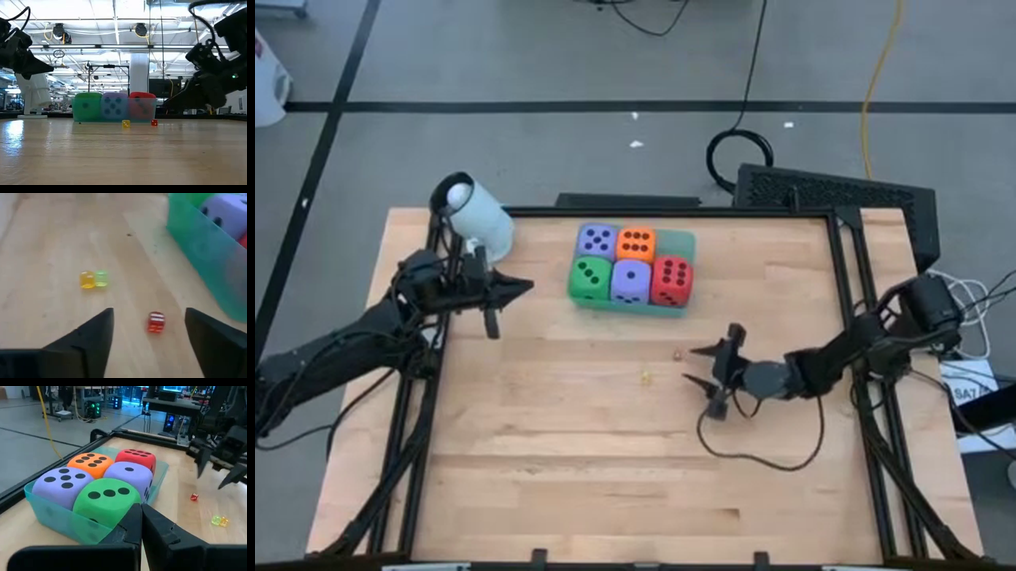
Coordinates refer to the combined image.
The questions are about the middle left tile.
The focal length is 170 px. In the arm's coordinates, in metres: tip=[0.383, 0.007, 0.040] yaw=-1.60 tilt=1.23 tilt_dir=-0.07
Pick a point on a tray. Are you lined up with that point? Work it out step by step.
Tray: pixel (225, 274)
Spot straight below the gripper: (138, 351)
Error right in the image ≈ 0.095 m
Error up in the image ≈ 0.079 m
Image right, in the arm's axes = (cos(yaw), sin(yaw)) = (cos(-1.60), sin(-1.60)) = (-0.029, -1.000)
Image up, in the arm's axes = (-sin(yaw), cos(yaw)) = (1.000, -0.029)
Move = error right × image right + error up × image up = 0.095 × (-0.029, -1.000) + 0.079 × (1.000, -0.029) = (0.076, -0.097) m
New position = tip + move = (0.383, 0.007) + (0.076, -0.097) = (0.459, -0.090) m
Distance to move = √(0.076² + (-0.097)²) = 0.123 m
Lined up (within 0.02 m)? 0.123 ≥ 0.02, so no
